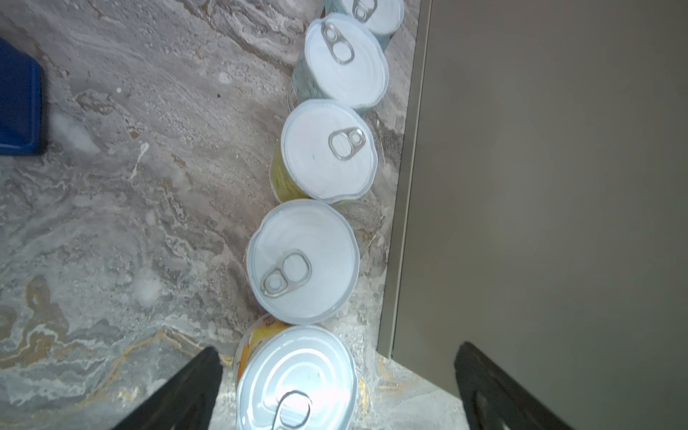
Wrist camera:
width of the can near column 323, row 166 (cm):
8
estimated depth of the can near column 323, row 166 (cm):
17
